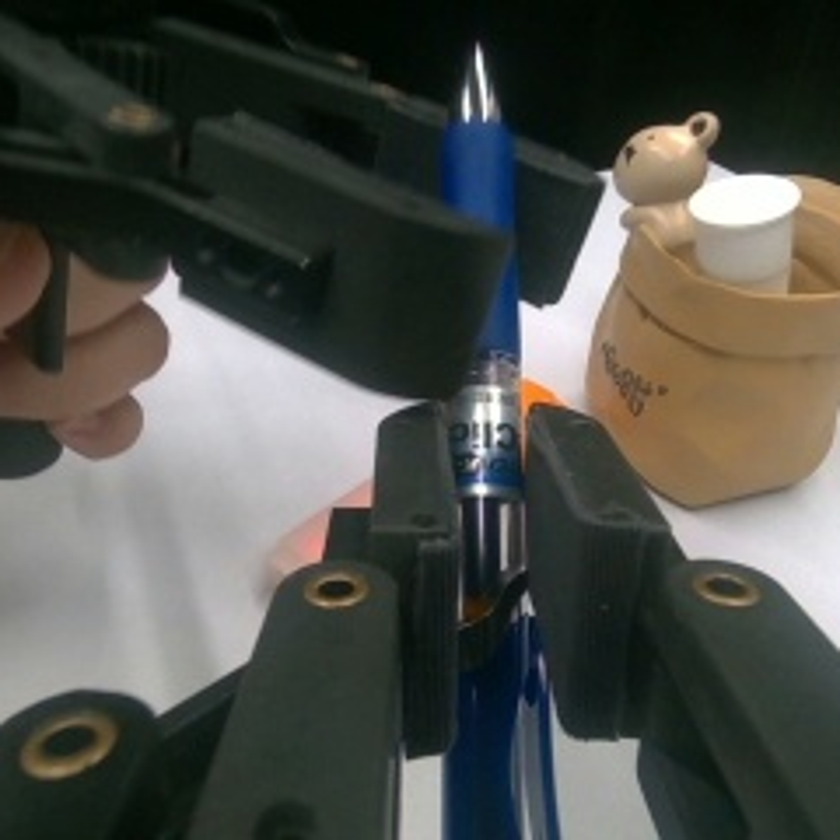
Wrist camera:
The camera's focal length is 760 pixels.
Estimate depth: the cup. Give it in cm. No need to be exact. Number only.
19
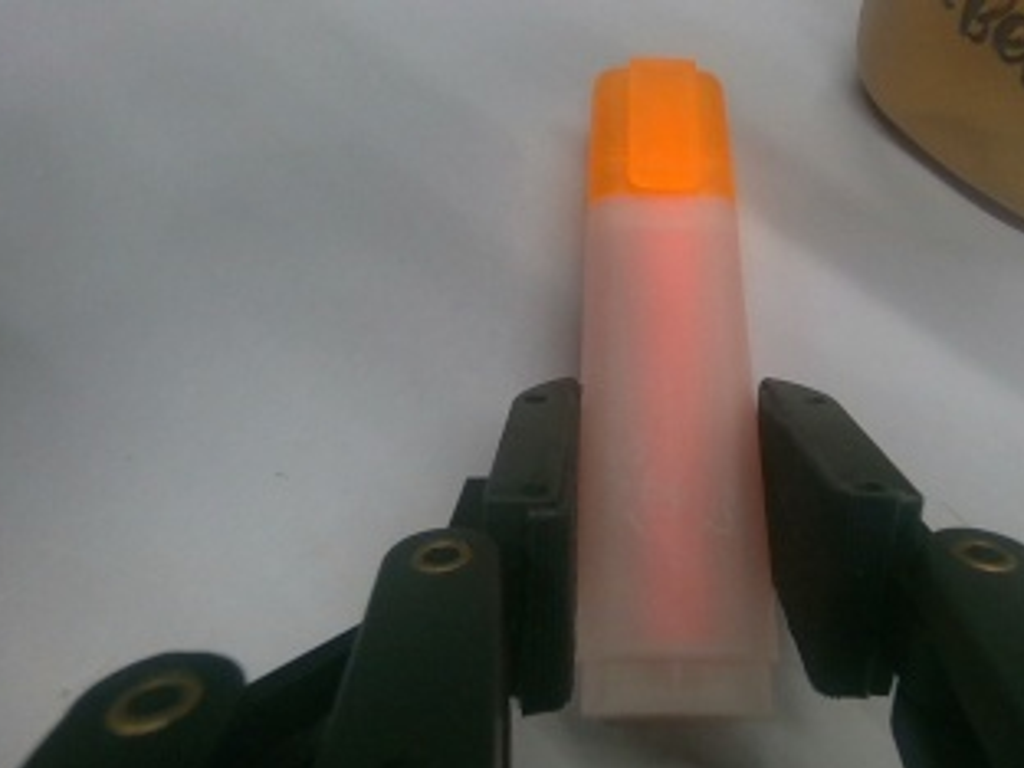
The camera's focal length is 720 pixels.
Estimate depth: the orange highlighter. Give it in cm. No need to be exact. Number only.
8
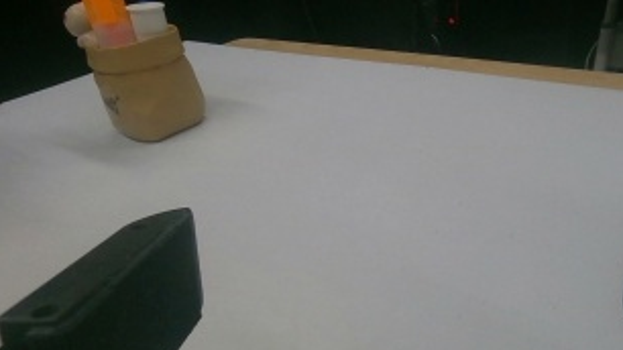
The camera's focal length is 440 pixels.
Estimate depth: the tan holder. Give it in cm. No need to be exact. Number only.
33
